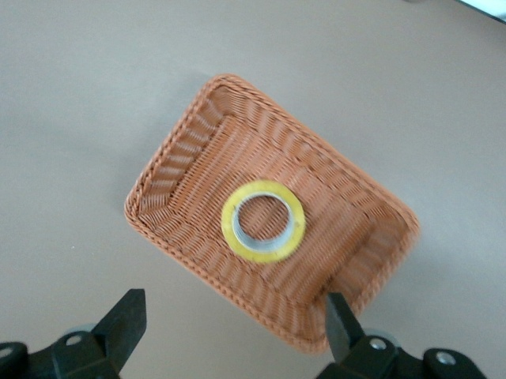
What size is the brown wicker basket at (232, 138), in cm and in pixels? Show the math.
True size ≈ 34.4 cm
Opposite edges: (167, 137), (375, 293)
Apparent size = sqrt((375 - 167)^2 + (293 - 137)^2) = 260 px
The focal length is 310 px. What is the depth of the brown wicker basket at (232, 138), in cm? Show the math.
Distance = focal length * true size / apparent size = 310 * 34.4 / 260 = 41.0 cm
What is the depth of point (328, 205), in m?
0.457
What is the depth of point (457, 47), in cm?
43.5
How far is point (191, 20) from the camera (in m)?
0.443
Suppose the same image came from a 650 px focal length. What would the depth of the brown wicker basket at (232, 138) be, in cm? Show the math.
Distance = focal length * true size / apparent size = 650 * 34.4 / 260 = 86.0 cm
